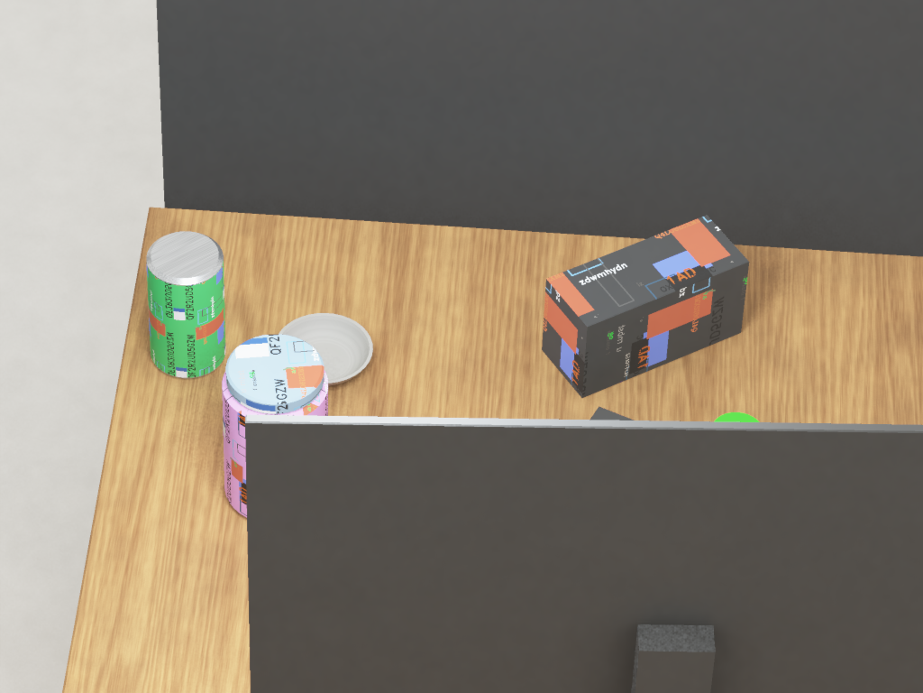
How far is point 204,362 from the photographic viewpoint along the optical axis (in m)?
3.219

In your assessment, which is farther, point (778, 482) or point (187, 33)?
point (187, 33)

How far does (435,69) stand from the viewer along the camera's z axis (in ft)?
11.364

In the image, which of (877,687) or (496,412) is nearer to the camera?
(877,687)

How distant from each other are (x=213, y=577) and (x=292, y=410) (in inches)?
6.47

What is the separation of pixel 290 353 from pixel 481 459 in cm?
51.8

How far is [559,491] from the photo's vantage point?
258.4 cm

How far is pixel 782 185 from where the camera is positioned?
3.540 metres

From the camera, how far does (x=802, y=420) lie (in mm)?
3218

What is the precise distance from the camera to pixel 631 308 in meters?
3.183

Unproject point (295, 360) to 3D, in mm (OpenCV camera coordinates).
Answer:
(-137, 11, 3043)

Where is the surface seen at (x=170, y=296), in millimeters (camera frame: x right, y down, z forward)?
(-248, -43, 3158)

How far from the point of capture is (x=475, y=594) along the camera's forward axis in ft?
8.731

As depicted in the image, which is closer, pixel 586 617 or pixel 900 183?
pixel 586 617

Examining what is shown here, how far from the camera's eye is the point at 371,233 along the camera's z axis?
3.368 metres

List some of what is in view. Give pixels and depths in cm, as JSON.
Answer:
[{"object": "can", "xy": [186, 304], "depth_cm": 316.3}]

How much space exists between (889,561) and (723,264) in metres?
0.631

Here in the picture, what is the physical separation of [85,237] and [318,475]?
2161 millimetres
